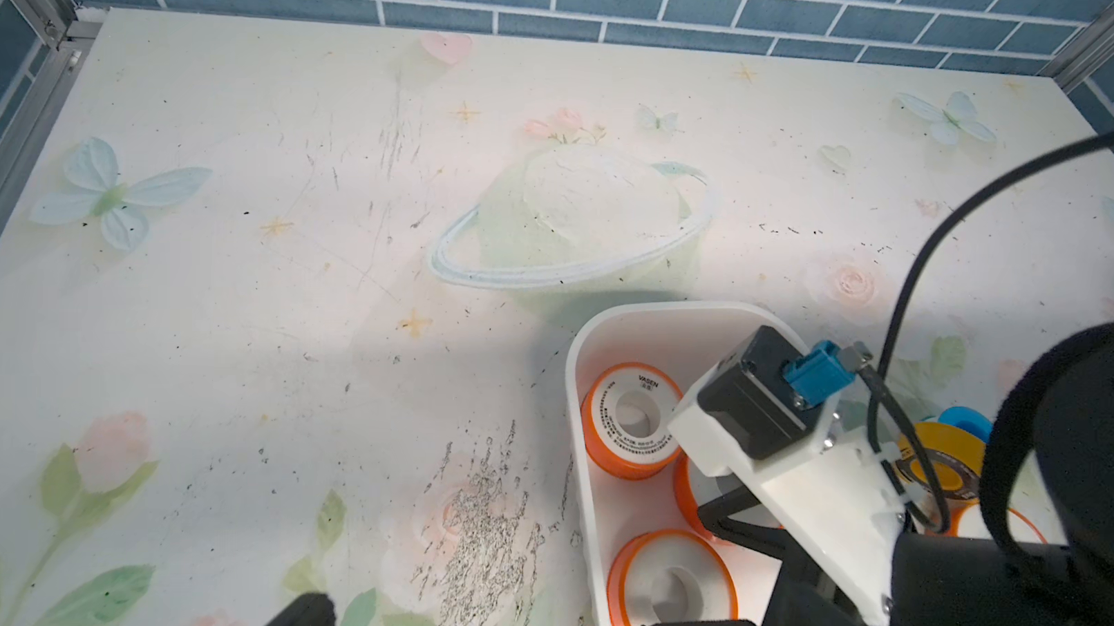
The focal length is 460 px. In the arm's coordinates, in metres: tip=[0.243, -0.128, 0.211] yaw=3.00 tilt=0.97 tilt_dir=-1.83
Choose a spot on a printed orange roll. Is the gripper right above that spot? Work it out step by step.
Printed orange roll: at (634, 396)
Where the gripper would land: (496, 593)
Gap right in the image ≈ 0.090 m
Gap up in the image ≈ 0.114 m
Image right, in the arm's axes = (cos(yaw), sin(yaw)) = (cos(3.00), sin(3.00)) = (-0.990, 0.141)
Image up, in the arm's axes = (-sin(yaw), cos(yaw)) = (-0.141, -0.990)
Move = gap right * image right + gap up * image up = 0.090 * (-0.990, 0.141) + 0.114 * (-0.141, -0.990) = (-0.105, -0.100) m
New position = tip + move = (0.243, -0.128) + (-0.105, -0.100) = (0.138, -0.228) m
Distance to move = sqrt((-0.105)^2 + (-0.100)^2) = 0.145 m
Lined up (within 0.02 m)? 0.145 >= 0.02, so no
